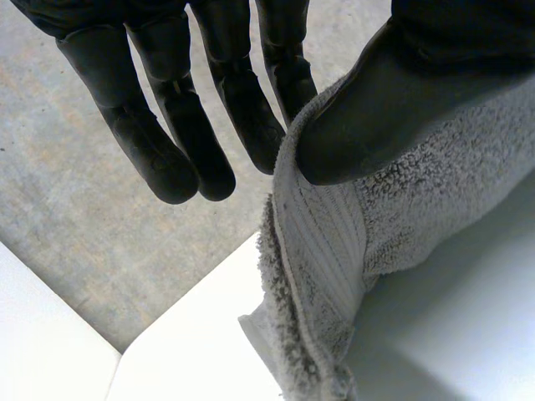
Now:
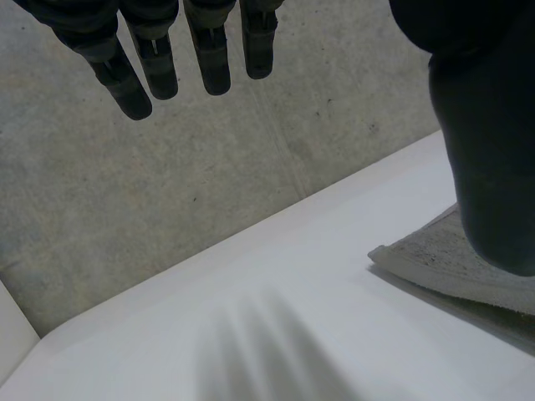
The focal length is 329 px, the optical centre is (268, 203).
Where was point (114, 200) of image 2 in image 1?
[150, 229]
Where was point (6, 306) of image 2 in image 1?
[89, 334]
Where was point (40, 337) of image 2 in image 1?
[121, 352]
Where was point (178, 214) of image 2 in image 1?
[204, 228]
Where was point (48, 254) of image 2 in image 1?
[109, 286]
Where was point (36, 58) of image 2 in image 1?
[59, 131]
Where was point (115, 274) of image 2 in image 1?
[166, 289]
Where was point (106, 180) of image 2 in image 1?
[139, 215]
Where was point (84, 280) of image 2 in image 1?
[143, 300]
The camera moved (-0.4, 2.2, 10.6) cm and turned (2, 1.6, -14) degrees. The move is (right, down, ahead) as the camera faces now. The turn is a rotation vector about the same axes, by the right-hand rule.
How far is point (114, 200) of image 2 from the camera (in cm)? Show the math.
Same point in image 1: (150, 229)
Lens distortion: small
Without the rotation = (150, 229) rotated by (-2, -1.6, 14) degrees = (135, 210)
Disparity in x = 135 - 114 = 21 px
Pixels from centre = 135 - 268 = -133 px
Depth = (focal length × move right - pixels from centre × move ahead) / disparity = (329 × (-0.4) - (-133) × 10.6) / 21 = (-131.6 - (-1409.8)) / 21 = 1278.2 / 21 = 60.9 cm
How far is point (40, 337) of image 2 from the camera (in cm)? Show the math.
Same point in image 1: (121, 352)
Lens distortion: small
Without the rotation = (121, 352) rotated by (-2, -1.6, 14) degrees = (73, 326)
Disparity in x = 73 - 40 = 33 px
Pixels from centre = 73 - 268 = -195 px
Depth = (focal length × move right - pixels from centre × move ahead) / disparity = (329 × (-0.4) - (-195) × 10.6) / 33 = (-131.6 - (-2067)) / 33 = 1935.4 / 33 = 58.6 cm
